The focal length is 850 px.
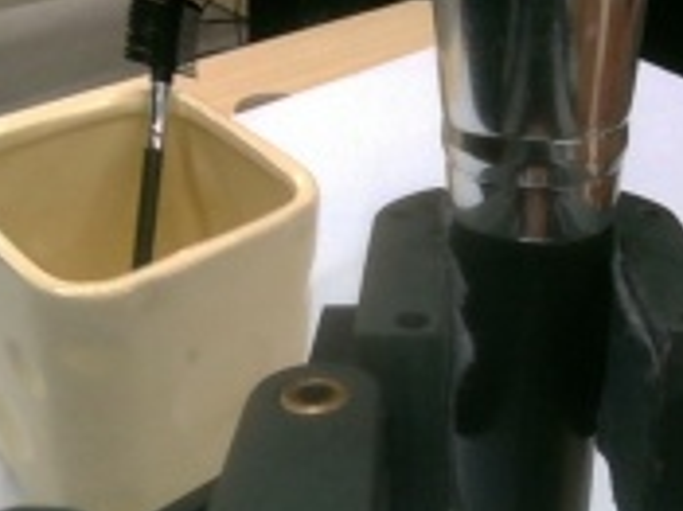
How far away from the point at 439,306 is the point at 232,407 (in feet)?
0.580

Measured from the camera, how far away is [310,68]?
58.1 centimetres

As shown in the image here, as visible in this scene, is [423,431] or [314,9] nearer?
[423,431]

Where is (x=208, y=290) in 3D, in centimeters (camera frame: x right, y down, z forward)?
(-3.2, 0.8, 21.5)

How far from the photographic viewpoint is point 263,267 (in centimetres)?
22.6

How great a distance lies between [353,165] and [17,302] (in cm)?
26.4

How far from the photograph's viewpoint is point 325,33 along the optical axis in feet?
2.073

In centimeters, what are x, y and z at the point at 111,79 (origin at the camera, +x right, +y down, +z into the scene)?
(-49.6, -38.6, 189.6)

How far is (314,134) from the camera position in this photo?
47.3 cm

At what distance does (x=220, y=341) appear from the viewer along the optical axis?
0.228 metres

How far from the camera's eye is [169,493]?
24.9cm

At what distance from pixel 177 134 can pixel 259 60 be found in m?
0.328

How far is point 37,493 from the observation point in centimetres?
25.9

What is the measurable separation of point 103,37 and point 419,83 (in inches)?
60.93

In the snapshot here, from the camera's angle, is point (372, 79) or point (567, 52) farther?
point (372, 79)

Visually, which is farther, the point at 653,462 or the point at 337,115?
the point at 337,115

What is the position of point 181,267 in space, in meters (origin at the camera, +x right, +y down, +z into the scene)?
(-0.037, 0.002, 0.205)

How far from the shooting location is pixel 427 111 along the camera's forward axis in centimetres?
50.7

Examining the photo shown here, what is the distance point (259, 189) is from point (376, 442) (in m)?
0.193

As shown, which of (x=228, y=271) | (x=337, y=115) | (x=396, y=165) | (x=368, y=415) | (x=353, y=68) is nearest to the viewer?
(x=368, y=415)

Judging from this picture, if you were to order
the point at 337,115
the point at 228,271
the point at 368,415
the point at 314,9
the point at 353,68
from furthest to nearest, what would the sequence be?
the point at 314,9 > the point at 353,68 > the point at 337,115 > the point at 228,271 > the point at 368,415

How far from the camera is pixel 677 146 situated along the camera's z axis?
1.640ft

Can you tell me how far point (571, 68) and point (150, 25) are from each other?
207 mm
